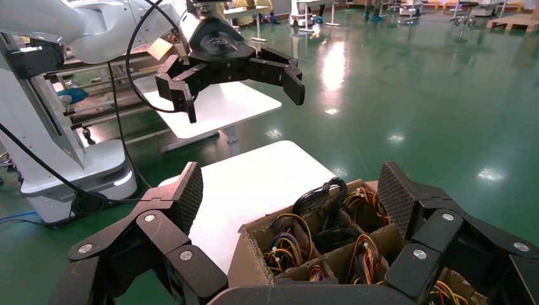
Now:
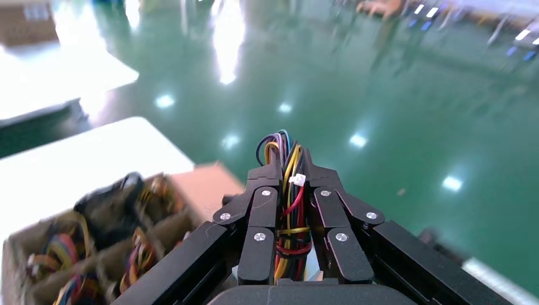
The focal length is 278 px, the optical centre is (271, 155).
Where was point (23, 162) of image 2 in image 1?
[207, 174]
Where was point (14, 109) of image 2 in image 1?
[196, 133]
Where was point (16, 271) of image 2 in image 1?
[260, 260]
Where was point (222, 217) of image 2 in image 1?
on the gripper
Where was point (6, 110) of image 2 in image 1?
[190, 134]
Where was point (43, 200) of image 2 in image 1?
[225, 208]
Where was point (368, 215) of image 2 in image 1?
on the gripper
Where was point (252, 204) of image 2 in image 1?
on the gripper
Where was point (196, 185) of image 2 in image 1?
hidden
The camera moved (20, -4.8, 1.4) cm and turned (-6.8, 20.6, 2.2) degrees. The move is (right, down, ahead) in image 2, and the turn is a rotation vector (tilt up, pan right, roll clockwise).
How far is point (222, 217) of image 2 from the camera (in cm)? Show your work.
Same point in image 1: it moves with the camera, so can't triangulate
Depth by eye ≈ 10.3 cm
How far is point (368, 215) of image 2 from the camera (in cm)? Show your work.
Same point in image 1: it moves with the camera, so can't triangulate
Depth by eye ≈ 10.3 cm
